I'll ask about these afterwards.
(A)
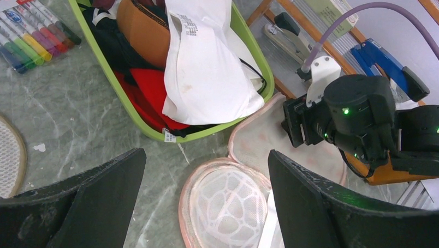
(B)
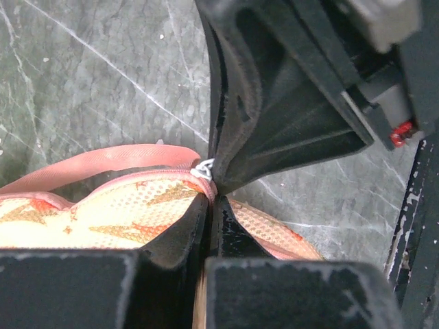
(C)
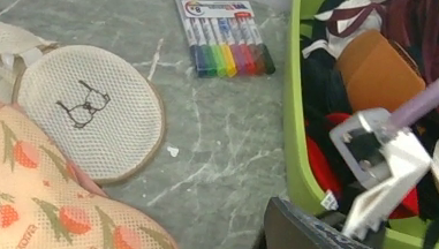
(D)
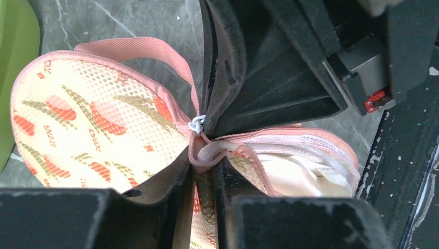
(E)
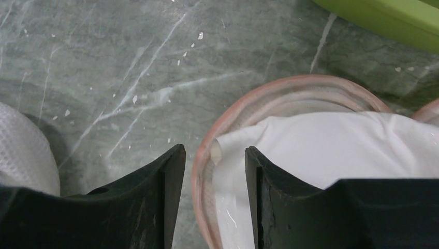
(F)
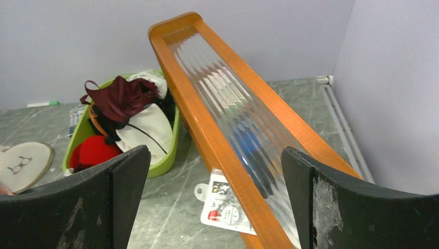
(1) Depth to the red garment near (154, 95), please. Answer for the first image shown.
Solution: 30.7 cm
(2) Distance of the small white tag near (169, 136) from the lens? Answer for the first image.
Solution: 30.2 cm
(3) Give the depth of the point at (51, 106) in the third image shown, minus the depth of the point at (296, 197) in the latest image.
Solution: 36.5 cm
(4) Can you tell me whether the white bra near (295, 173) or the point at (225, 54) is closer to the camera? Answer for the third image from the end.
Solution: The point at (225, 54)
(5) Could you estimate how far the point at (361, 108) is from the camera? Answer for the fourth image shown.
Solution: 9.3 cm
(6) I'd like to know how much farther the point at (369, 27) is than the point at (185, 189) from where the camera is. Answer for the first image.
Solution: 16.3 cm
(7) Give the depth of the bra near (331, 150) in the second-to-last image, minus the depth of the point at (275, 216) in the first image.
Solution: -25.0 cm
